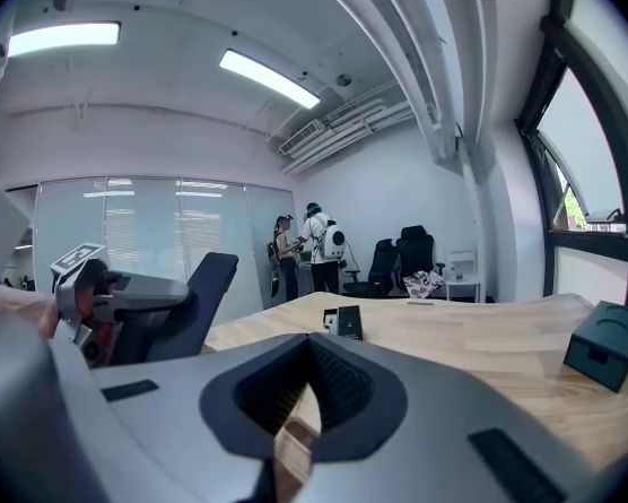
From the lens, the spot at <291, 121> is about 8.8 ft away.
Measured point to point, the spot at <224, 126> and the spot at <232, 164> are 2.6 ft apart.
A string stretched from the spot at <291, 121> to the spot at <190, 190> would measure 7.0 ft.
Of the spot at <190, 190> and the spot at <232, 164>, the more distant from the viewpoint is the spot at <232, 164>.
